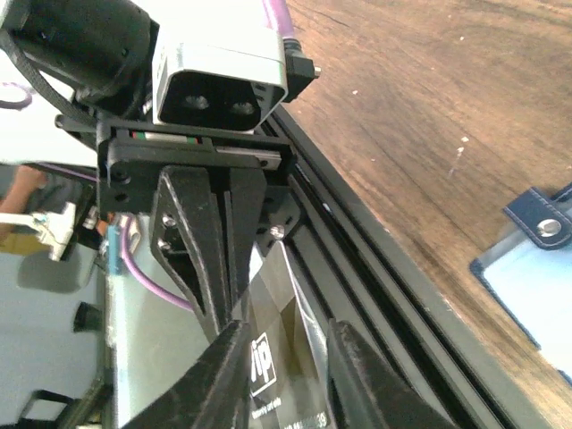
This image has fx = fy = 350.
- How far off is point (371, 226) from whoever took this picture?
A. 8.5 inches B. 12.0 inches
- B
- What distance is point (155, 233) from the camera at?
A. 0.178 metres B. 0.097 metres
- A
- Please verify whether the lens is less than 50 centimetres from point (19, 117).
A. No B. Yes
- B
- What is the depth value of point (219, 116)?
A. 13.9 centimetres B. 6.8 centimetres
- A
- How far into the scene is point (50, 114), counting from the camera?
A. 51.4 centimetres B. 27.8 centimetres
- B
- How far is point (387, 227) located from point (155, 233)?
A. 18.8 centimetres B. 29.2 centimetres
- A
